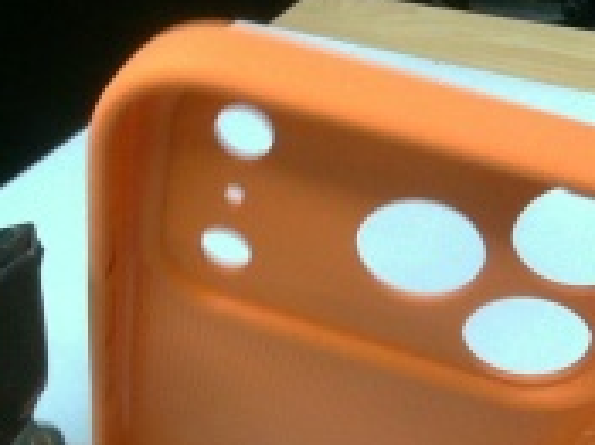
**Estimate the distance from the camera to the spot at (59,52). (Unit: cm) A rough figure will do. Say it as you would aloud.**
one hundred thirteen centimetres

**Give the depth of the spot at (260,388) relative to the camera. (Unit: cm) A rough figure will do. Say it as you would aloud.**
twelve centimetres

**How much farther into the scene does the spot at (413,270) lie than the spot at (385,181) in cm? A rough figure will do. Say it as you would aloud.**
twenty-seven centimetres

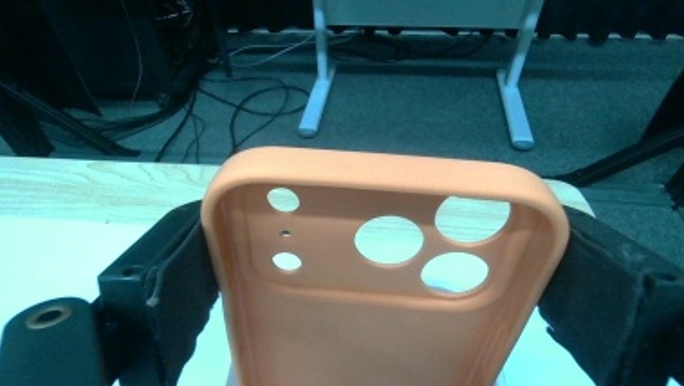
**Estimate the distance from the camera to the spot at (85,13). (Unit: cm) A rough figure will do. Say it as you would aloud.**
one hundred twenty centimetres

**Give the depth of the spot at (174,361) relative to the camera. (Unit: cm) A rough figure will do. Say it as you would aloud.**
seven centimetres

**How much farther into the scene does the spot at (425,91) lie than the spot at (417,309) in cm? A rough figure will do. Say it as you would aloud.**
one hundred fifty-five centimetres

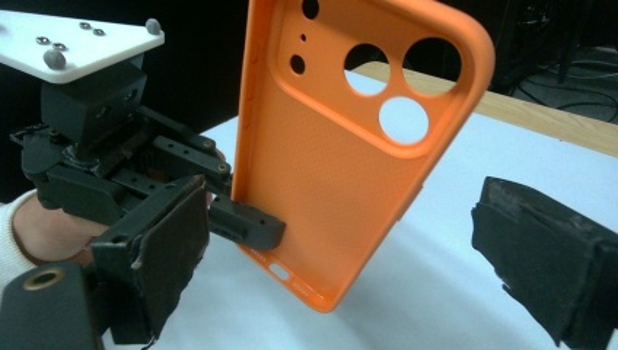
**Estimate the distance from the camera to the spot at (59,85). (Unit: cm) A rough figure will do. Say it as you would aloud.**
thirteen centimetres

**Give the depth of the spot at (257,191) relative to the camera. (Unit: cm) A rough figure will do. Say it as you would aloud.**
seventeen centimetres

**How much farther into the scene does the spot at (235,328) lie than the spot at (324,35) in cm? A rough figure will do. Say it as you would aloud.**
sixteen centimetres

